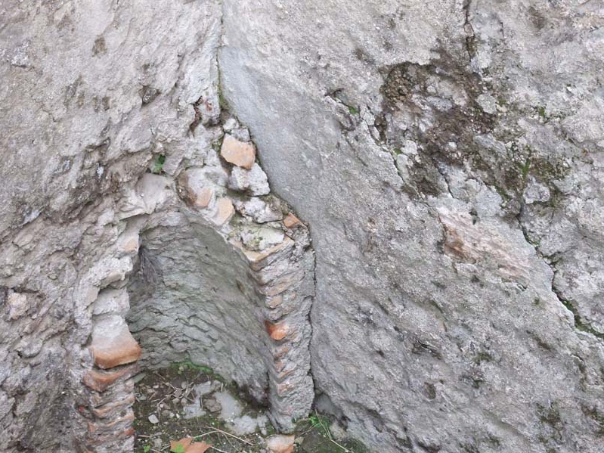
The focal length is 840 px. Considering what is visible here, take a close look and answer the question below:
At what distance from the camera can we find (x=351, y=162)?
2.83 m

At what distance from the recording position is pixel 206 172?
311 centimetres

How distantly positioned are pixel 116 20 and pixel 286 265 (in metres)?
1.06

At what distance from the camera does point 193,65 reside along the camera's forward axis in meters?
3.00

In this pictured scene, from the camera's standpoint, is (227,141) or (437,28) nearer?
(437,28)

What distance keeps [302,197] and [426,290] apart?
59 cm

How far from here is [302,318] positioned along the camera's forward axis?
330 centimetres

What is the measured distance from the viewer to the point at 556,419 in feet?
8.66

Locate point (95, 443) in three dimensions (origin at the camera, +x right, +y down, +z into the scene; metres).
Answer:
(-0.77, 0.81, 3.10)

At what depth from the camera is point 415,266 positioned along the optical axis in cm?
281

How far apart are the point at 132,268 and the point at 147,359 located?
70cm

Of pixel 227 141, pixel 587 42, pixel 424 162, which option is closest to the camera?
pixel 587 42

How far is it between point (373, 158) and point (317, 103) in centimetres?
27

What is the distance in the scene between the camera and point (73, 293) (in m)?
2.91

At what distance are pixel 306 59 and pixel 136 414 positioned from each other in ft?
5.52

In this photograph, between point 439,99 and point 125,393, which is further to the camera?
point 125,393

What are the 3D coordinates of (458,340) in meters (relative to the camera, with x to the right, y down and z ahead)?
(0.52, 0.38, 2.81)

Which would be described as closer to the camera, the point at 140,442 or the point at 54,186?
the point at 54,186

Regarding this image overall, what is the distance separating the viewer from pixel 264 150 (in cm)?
312

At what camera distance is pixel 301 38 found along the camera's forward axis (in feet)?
9.13

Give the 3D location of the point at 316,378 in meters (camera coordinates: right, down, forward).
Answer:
(0.06, 0.62, 3.44)

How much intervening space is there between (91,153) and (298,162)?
73 cm

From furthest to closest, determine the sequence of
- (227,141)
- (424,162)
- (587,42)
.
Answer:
(227,141), (424,162), (587,42)
